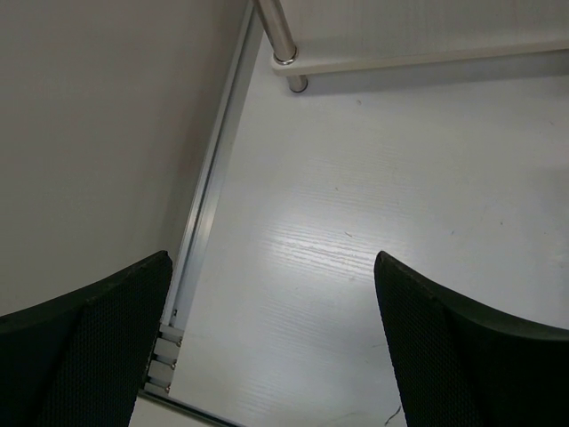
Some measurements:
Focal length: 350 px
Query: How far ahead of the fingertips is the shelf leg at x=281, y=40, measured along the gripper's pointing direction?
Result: About 30.8 cm, forward only.
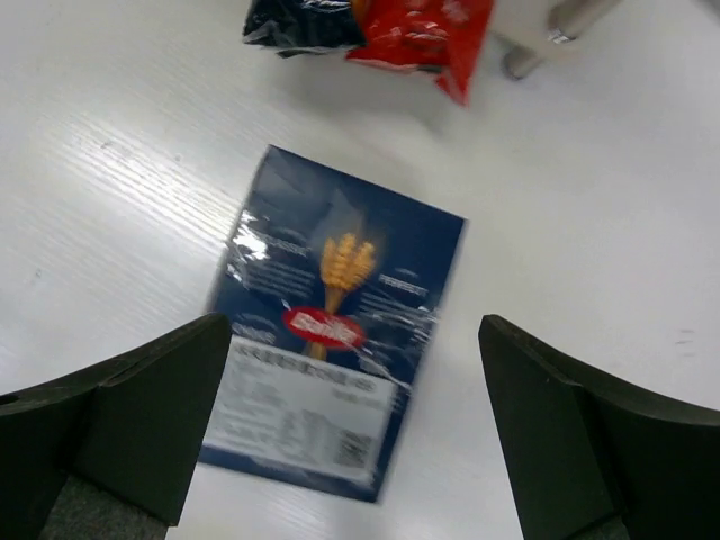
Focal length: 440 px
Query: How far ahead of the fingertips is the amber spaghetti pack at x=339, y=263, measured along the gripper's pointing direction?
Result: About 10.1 cm, forward only.
